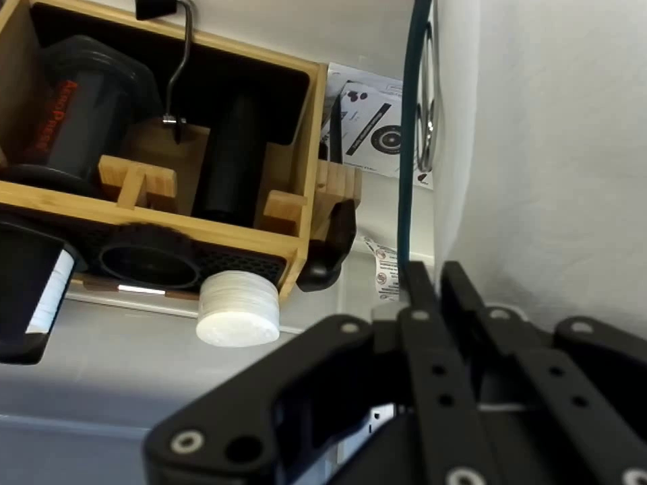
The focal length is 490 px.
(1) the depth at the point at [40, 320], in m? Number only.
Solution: 0.336
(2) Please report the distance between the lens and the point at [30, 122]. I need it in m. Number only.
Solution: 0.417
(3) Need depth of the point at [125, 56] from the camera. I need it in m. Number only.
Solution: 0.419
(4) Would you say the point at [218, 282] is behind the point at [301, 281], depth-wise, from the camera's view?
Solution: Nope
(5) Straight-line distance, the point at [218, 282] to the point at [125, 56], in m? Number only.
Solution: 0.207
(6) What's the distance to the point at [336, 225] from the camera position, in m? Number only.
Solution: 0.420
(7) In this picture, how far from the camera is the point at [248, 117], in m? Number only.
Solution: 0.450
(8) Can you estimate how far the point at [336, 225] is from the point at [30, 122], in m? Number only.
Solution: 0.267
